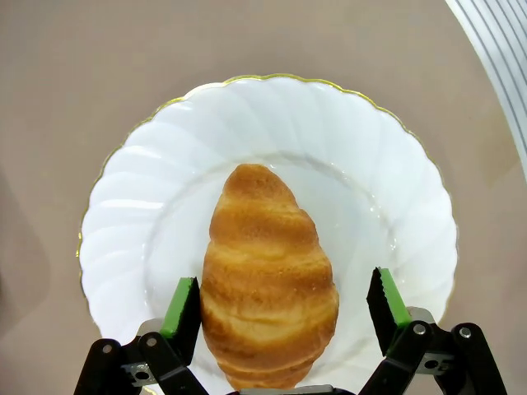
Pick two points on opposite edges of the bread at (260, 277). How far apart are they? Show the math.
Actual size ≈ 5.9 cm
Opposite edges: (202, 277), (332, 277)
Size in the image = 332 - 202 = 130 px
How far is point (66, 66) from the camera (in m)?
0.142
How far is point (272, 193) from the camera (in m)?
0.130
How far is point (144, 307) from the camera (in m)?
0.158
